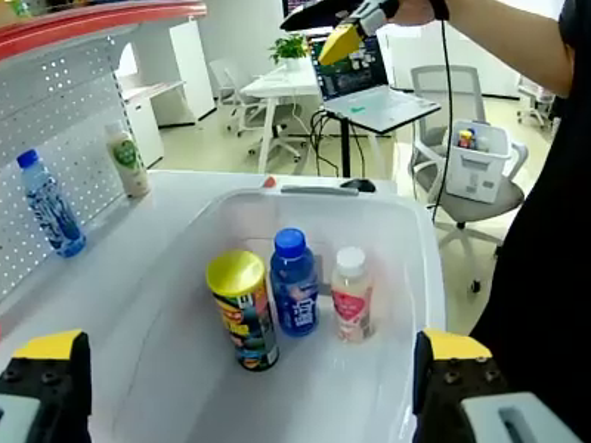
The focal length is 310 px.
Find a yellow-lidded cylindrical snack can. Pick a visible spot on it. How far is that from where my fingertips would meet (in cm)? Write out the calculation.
Where the fingertips would meet: at (244, 307), depth ~ 12.4 cm
Yellow-lidded cylindrical snack can: at (243, 309), depth ~ 34.3 cm
Ahead = object depth - fingertip depth = 34.3 - 12.4 = 21.9 cm
Right of the fingertips ~ -0.7 cm
Down from the fingertips ~ 9.1 cm
Total distance = sqrt(ahead**2 + right**2 + down**2) = sqrt(21.9**2 + (-0.7)**2 + 9.1**2) = 23.7 cm
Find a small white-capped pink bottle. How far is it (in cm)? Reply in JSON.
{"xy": [352, 293], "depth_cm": 37.8}
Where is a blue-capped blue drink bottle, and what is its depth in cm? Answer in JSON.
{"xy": [293, 282], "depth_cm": 39.7}
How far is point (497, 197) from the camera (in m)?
1.049
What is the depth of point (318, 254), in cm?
45.2
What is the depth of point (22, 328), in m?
0.354
